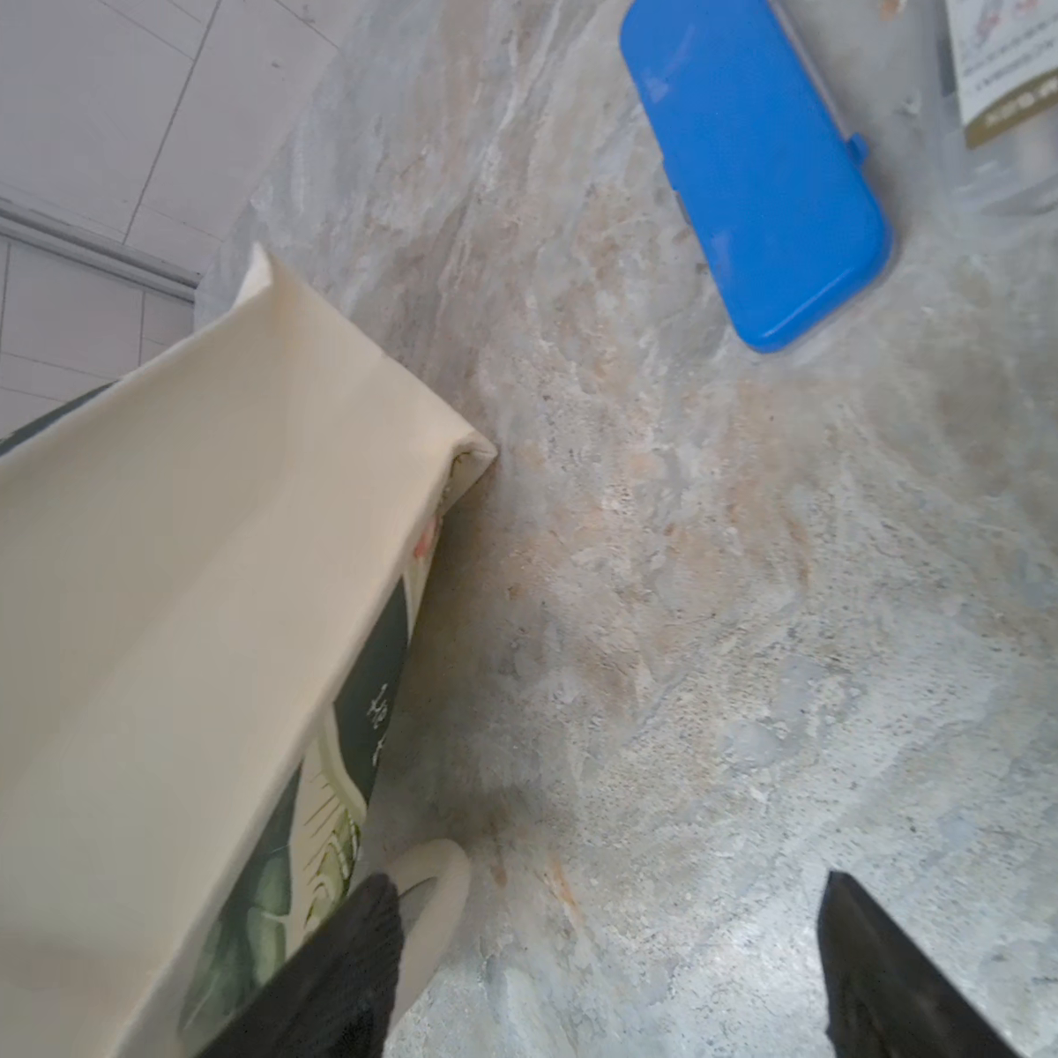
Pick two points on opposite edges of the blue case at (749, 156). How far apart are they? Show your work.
Real span ≈ 5.8 cm
Opposite edges: (674, 189), (834, 119)
Apparent span = sqrt((834 - 674)^2 + (189 - 119)^2) = 175 px
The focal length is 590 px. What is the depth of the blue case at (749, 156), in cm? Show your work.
Distance = focal length * real span / apparent span = 590 * 5.8 / 175 = 19.6 cm
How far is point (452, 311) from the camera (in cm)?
34.9
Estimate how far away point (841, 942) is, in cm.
8.4
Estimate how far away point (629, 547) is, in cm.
24.4
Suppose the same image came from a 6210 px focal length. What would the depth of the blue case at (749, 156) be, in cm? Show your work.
Distance = focal length * real span / apparent span = 6210 * 5.8 / 175 = 205.8 cm
